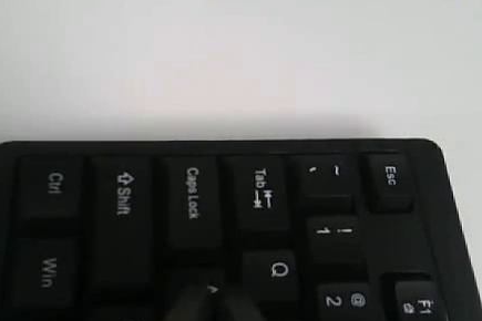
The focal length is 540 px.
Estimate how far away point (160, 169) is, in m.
0.15
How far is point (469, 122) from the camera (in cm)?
19.3
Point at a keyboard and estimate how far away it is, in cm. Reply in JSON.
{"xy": [78, 242], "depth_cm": 14.1}
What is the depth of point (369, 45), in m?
0.20
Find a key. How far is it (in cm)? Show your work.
Position in the image: (122, 250)
Edges: (95, 224), (152, 224)
Size in pixels = 152 − 95 = 57 px
Actual size ≈ 1.5 cm
Distance from the camera = focal length × actual size ÷ size in pixels = 540 × 1.5 ÷ 57 = 14.2 cm
